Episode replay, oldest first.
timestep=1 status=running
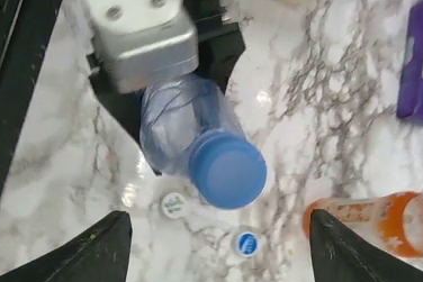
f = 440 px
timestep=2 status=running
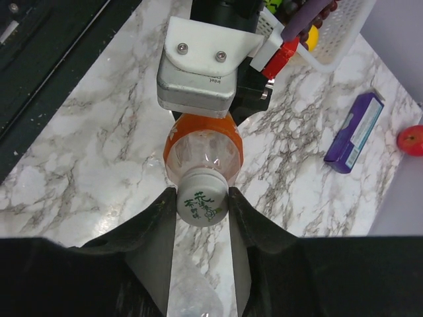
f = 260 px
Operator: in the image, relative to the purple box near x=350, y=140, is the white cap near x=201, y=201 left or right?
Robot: Left
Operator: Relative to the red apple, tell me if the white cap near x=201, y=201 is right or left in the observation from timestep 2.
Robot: Left
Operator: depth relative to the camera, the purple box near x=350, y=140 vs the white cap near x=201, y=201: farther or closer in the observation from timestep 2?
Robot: Farther
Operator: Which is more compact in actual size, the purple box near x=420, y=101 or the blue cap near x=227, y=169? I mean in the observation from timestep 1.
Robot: The blue cap
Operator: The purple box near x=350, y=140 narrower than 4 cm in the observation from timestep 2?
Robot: Nope
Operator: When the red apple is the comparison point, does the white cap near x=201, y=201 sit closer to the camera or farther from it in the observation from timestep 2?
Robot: Closer
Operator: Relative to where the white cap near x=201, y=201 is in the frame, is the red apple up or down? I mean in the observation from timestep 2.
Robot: Up
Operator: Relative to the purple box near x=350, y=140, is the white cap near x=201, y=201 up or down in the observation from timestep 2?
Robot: Down
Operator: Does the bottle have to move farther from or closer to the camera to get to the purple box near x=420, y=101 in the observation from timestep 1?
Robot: Farther
